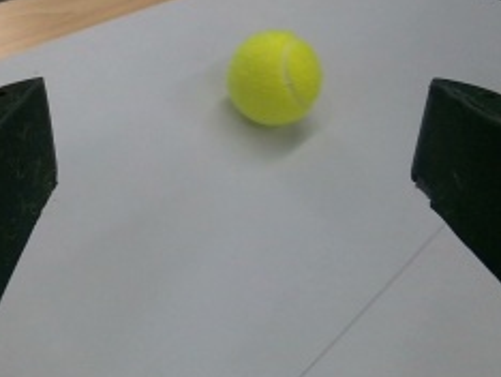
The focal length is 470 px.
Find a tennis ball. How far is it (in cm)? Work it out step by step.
Pixel: (272, 69)
Edges: (228, 78), (322, 78)
Size in the image = 322 − 228 = 94 px
Actual size ≈ 6.4 cm
Distance = focal length × actual size ÷ size in the image = 470 × 6.4 ÷ 94 = 32.0 cm
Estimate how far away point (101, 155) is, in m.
0.307
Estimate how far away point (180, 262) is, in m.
0.263
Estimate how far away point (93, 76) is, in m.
0.355
